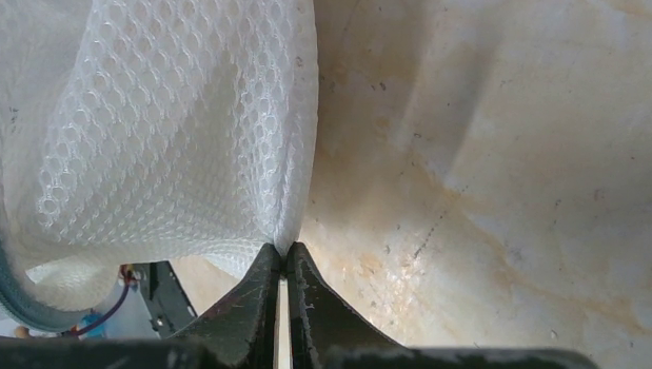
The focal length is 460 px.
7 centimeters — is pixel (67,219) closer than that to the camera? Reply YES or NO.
NO.
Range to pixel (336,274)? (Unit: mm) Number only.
207
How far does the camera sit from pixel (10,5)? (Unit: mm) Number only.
119
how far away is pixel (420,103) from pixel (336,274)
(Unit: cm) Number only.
9.2
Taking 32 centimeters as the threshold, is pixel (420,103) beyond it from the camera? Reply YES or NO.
NO.
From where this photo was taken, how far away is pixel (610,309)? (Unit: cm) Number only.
11.5
